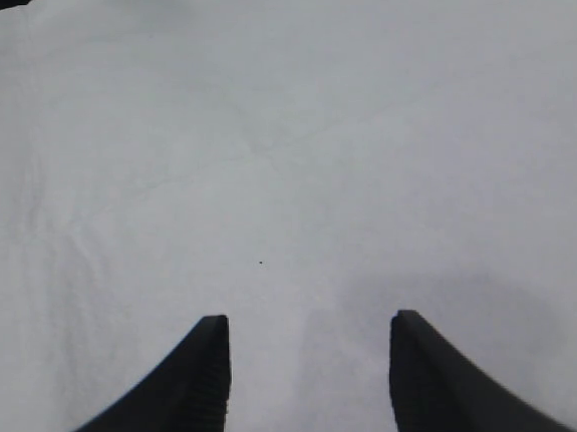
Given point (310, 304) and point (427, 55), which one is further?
point (427, 55)

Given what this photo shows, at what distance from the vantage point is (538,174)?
24.4 cm

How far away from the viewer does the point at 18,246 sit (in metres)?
0.274

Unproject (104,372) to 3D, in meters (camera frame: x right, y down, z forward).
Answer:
(-0.080, 0.069, 0.222)

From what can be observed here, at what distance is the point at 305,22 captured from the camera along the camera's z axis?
1.125ft

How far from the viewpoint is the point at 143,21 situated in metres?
0.384

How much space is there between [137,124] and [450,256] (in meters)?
0.206

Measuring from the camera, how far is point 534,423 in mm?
71

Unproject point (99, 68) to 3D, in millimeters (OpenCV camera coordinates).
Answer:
(-131, -102, 344)

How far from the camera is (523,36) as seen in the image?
0.304 metres

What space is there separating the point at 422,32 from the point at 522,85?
0.075 m

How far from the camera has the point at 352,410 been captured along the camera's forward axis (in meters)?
0.195

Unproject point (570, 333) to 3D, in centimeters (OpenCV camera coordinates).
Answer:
(11.5, 4.8, 20.0)

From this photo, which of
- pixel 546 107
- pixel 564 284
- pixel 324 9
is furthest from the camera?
pixel 324 9

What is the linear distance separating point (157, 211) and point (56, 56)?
0.187 meters

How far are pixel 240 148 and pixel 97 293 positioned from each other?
108 mm

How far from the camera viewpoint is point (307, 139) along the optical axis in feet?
0.918

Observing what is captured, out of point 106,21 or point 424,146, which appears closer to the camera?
point 424,146

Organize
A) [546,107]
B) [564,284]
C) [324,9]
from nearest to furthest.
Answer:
[564,284] → [546,107] → [324,9]

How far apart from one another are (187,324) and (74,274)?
2.82 inches

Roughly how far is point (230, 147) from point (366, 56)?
0.108 metres

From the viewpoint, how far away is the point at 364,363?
204 millimetres
